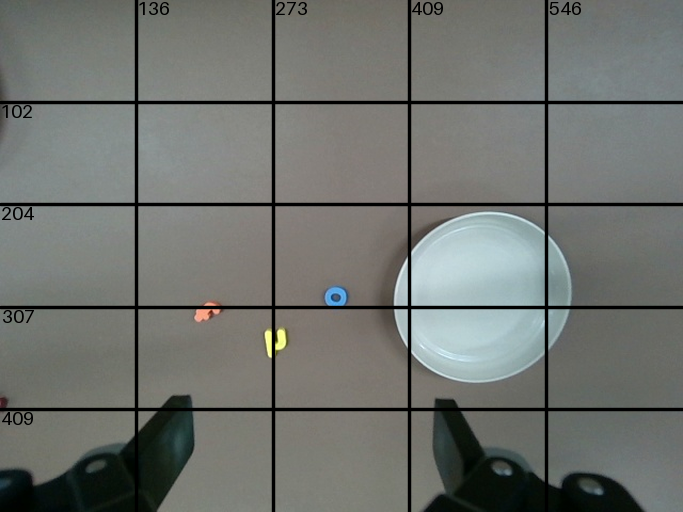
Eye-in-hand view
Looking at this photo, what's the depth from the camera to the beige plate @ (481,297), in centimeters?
47.7 cm

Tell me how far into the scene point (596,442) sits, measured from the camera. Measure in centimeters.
51.7 cm

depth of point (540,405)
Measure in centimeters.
50.7 cm

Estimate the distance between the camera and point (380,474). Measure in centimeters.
52.6 cm

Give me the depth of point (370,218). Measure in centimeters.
46.1 cm

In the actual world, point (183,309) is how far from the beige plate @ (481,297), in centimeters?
34.8 cm

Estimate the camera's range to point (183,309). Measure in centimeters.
48.1 cm

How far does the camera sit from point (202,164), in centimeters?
44.8 cm

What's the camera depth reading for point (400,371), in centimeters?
49.8 cm

